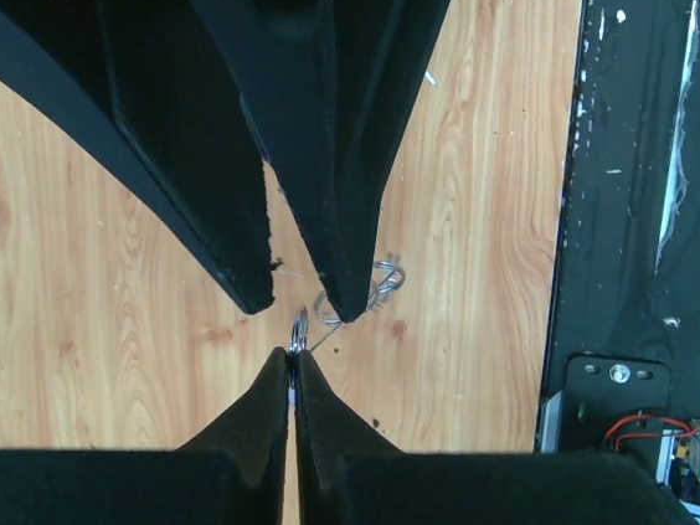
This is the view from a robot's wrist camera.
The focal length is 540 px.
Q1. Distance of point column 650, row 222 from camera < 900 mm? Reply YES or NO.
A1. YES

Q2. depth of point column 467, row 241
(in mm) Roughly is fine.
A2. roughly 437 mm

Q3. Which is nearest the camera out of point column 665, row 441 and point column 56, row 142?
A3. point column 665, row 441

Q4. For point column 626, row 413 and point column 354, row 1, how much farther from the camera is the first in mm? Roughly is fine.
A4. roughly 338 mm

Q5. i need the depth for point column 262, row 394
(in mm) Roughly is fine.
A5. roughly 100 mm

